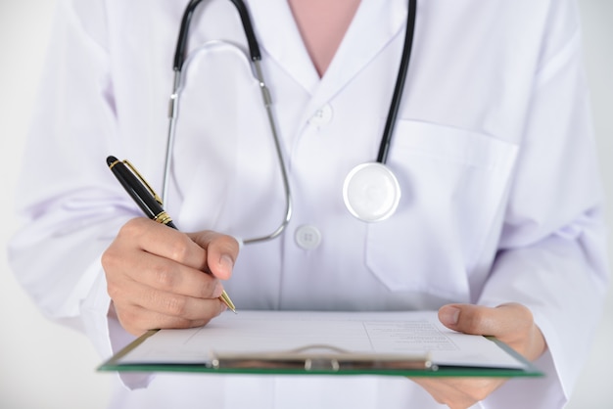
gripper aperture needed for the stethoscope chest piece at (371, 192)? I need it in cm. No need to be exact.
~4 centimetres
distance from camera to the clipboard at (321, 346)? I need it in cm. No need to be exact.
~50 centimetres
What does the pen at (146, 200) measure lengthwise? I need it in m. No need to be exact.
~0.13 metres
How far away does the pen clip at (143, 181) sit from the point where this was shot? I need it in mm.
~597 millimetres
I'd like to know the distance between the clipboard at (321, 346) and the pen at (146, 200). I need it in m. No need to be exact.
~0.17 metres
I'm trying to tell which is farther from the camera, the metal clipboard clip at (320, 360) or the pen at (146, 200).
the pen
